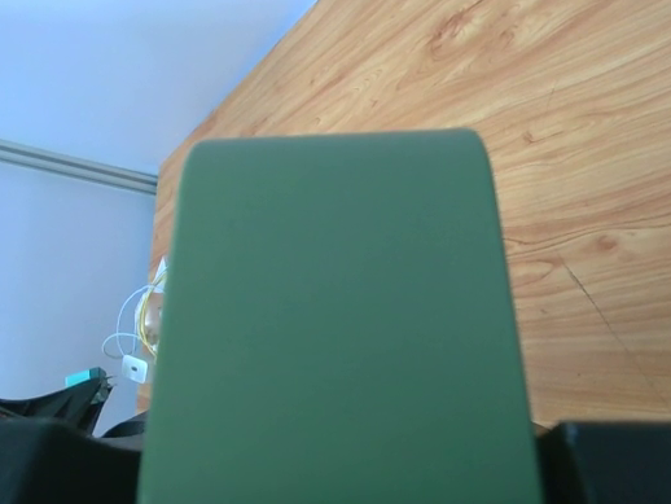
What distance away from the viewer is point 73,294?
35.91 inches

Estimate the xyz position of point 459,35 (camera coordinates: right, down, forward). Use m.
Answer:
(0.089, -0.155, 0.364)

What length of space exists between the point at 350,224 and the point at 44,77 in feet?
2.67

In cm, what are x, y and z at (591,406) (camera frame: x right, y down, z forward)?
(12.6, 7.6, 24.4)

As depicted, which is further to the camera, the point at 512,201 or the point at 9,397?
the point at 9,397

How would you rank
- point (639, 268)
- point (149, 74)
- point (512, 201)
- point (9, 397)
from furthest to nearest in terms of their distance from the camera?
point (9, 397) → point (149, 74) → point (512, 201) → point (639, 268)

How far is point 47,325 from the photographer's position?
2.875 ft

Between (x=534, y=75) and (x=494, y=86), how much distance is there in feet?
0.10

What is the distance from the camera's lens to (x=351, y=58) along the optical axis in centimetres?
47.9

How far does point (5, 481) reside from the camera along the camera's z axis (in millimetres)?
32

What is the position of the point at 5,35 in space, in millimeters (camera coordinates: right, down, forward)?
(-410, -269, 625)

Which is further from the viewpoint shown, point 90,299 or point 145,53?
point 90,299

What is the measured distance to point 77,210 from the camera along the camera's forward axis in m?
0.95

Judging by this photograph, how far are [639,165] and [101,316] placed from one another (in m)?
0.92

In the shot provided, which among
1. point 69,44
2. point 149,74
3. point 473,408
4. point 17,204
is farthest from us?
point 17,204

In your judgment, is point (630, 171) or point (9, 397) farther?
point (9, 397)

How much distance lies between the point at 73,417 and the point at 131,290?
0.39 meters

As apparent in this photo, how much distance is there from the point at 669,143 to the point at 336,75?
0.33 meters

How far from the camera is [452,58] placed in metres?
0.37

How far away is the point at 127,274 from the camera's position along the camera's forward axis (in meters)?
0.97

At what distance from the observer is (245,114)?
2.207 feet

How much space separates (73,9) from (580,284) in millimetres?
617

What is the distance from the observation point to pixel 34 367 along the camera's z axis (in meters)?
0.85
